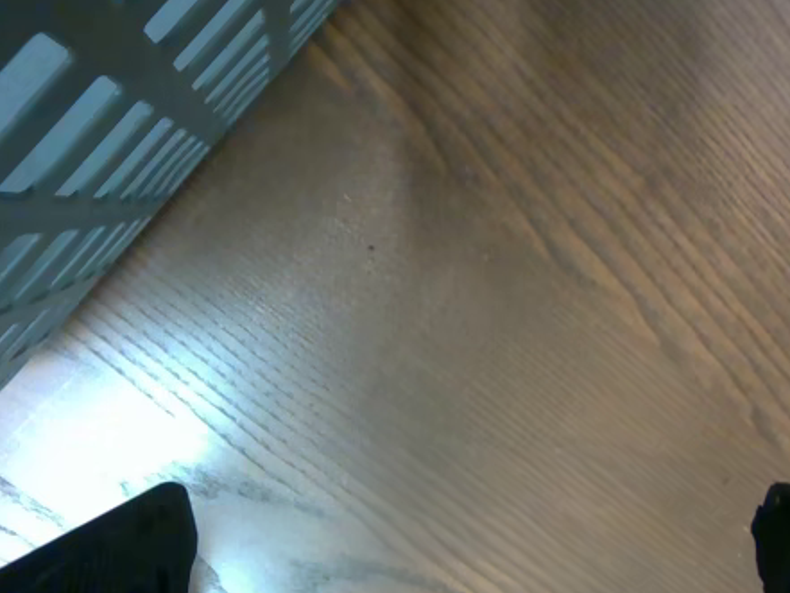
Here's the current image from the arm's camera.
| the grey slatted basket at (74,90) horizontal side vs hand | left |
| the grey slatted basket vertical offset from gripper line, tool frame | 6.2cm up |
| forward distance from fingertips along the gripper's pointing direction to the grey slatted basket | 4.7cm |
